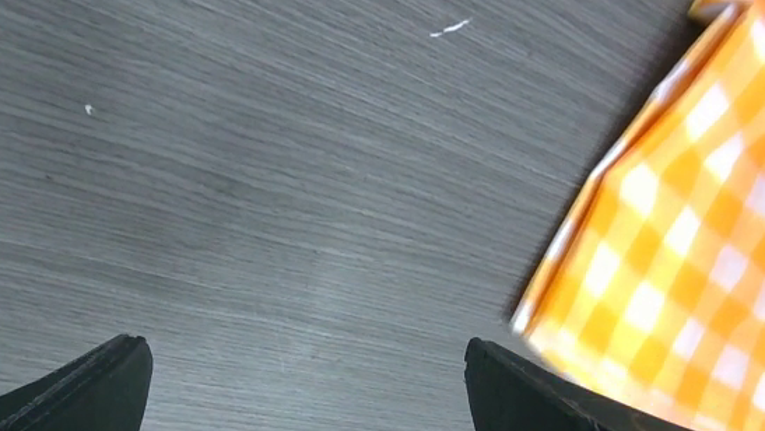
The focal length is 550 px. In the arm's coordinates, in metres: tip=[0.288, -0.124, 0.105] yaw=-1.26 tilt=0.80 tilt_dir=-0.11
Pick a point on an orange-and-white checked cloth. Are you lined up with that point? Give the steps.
Orange-and-white checked cloth: pixel (642, 304)
Where the gripper would land if lowered straight down: (226, 297)
Error right in the image ≈ 0.245 m
Error up in the image ≈ -0.021 m
Image right, in the arm's axes = (cos(yaw), sin(yaw)) = (cos(-1.26), sin(-1.26)) = (0.306, -0.952)
Image up, in the arm's axes = (-sin(yaw), cos(yaw)) = (0.952, 0.306)
Move = error right · image right + error up · image up = 0.245 · (0.306, -0.952) + (-0.021) · (0.952, 0.306) = (0.055, -0.240) m
Target = tip + move = (0.288, -0.124) + (0.055, -0.240) = (0.343, -0.364) m
Length of the move = √(0.055² + (-0.240)²) = 0.246 m
Lined up (within 0.02 m)? 0.246 ≥ 0.02, so no
